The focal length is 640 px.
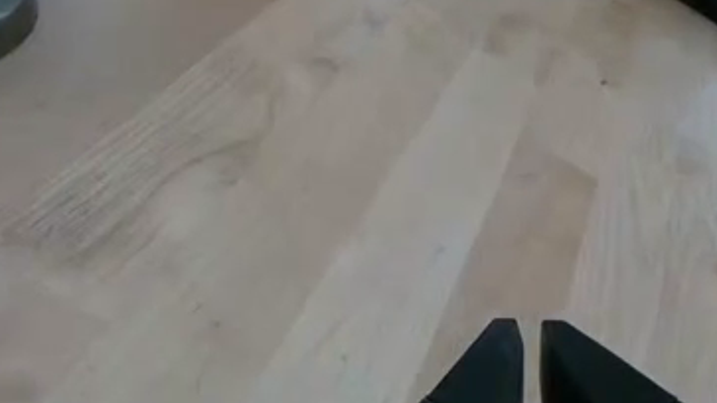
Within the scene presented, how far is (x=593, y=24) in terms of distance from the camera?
0.432 meters

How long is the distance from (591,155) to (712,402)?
144mm

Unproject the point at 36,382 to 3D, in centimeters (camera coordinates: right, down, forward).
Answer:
(-8.8, 5.1, 19.2)

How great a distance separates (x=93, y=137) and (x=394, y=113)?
127mm

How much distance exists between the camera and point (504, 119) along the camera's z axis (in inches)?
13.14

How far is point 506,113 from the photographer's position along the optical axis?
33.7 cm

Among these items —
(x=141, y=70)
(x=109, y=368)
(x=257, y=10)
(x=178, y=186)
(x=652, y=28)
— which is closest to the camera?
(x=109, y=368)

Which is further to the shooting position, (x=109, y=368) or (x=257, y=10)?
(x=257, y=10)

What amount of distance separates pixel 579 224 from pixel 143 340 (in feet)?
0.650

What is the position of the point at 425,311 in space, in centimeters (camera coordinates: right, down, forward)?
(2.6, 4.2, 24.3)

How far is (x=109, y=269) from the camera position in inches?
8.64

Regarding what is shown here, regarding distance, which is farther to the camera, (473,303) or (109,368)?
(473,303)

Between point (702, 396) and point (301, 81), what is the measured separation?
0.228 metres

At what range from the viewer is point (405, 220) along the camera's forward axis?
0.269 m

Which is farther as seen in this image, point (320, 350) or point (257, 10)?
point (257, 10)

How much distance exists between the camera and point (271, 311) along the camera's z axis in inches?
8.88

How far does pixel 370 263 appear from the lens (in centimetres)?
25.0

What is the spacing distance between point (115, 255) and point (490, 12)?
0.272 metres

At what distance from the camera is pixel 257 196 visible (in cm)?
25.5

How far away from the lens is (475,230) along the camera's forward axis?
278 mm

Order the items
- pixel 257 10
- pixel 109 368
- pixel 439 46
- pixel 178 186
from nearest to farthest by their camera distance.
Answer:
pixel 109 368, pixel 178 186, pixel 257 10, pixel 439 46

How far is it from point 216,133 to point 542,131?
169mm

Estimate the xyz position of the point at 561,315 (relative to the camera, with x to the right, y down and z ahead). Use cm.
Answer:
(8.7, 4.8, 26.1)
